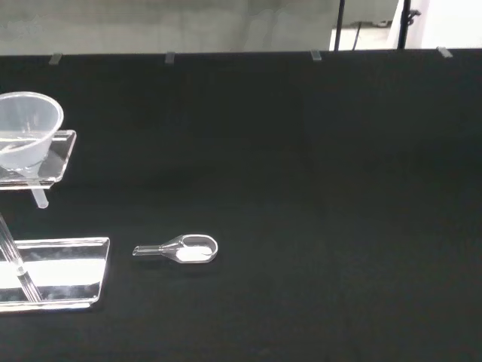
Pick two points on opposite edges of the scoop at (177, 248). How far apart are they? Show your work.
Real span ~ 10.8 cm
Edges: (134, 248), (218, 248)
Span in the image = 218 - 134 = 84 px
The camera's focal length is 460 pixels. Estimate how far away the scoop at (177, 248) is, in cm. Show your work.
Depth = focal length * real span / span in the image = 460 * 10.8 / 84 = 59.1 cm
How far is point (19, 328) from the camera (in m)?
0.511
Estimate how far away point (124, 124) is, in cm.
79.9
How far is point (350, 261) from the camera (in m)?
0.589
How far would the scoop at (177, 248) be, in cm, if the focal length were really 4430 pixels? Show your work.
Depth = focal length * real span / span in the image = 4430 * 10.8 / 84 = 569.6 cm
